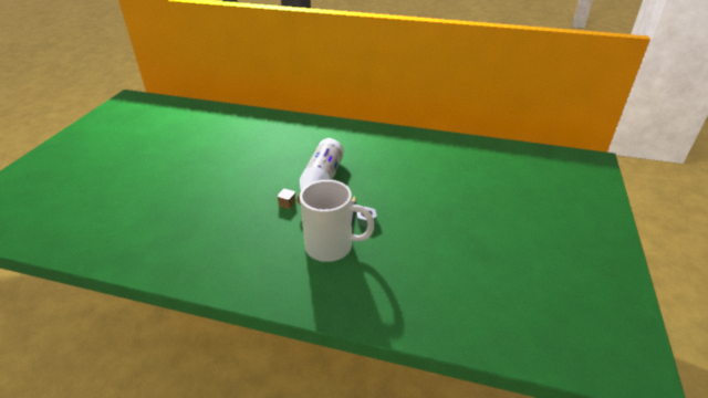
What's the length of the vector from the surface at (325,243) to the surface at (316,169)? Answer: 18 centimeters
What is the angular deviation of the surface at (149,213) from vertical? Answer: 90°
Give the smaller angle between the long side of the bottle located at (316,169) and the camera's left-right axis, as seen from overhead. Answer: 76°
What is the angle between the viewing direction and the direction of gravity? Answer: 52°
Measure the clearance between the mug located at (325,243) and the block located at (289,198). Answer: 8 centimeters
